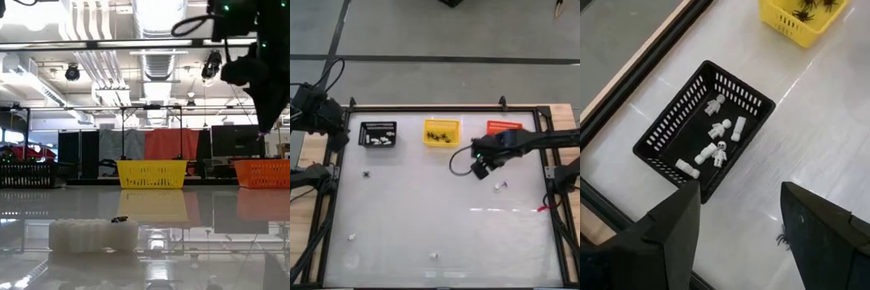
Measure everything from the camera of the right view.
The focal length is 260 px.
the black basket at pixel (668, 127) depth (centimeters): 35.5
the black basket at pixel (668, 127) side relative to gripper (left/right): left
